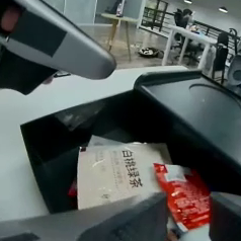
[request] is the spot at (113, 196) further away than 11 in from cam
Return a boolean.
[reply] false
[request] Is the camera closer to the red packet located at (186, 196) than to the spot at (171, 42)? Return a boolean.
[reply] true
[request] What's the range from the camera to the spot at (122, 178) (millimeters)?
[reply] 138 mm
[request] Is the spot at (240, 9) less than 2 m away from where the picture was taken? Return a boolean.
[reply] false
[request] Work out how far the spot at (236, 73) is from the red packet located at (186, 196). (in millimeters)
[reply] 2199 mm
